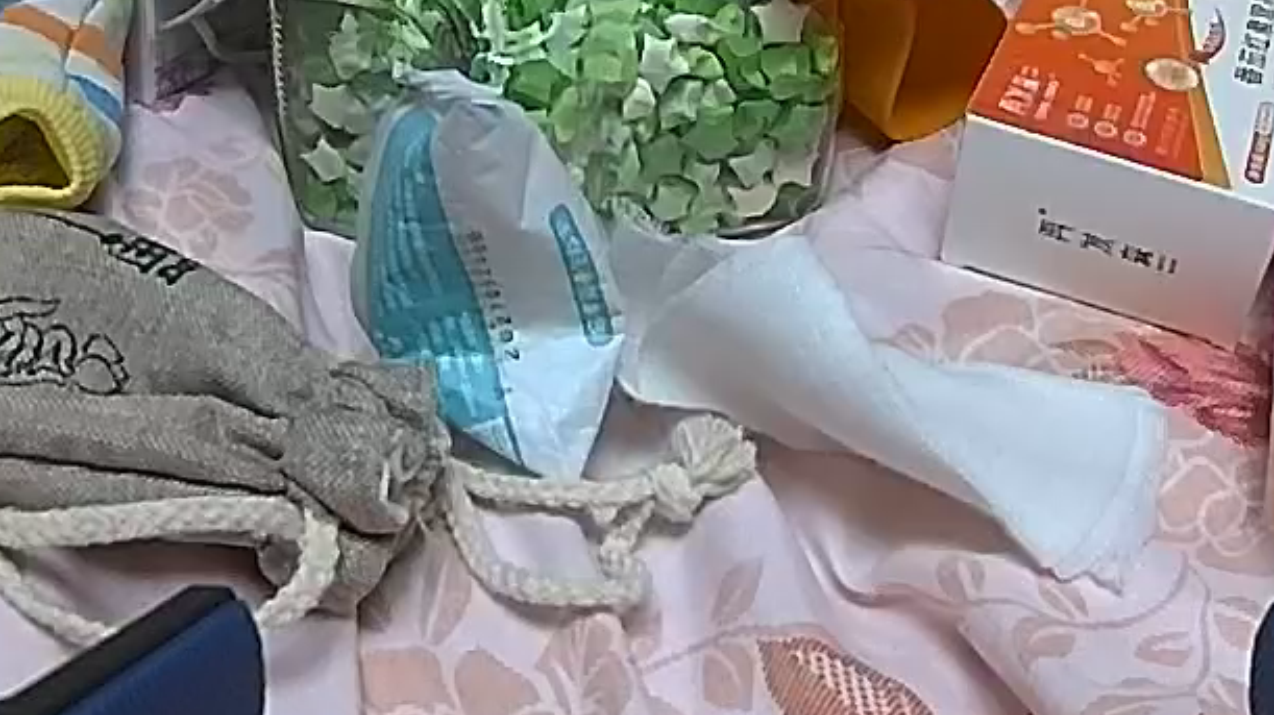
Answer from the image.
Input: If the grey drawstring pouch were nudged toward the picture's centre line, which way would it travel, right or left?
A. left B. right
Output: B. right
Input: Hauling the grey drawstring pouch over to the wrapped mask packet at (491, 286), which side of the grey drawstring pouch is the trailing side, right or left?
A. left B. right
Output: A. left
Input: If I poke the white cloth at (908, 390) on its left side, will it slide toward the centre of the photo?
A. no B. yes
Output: A. no
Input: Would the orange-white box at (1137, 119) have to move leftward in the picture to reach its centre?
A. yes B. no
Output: A. yes
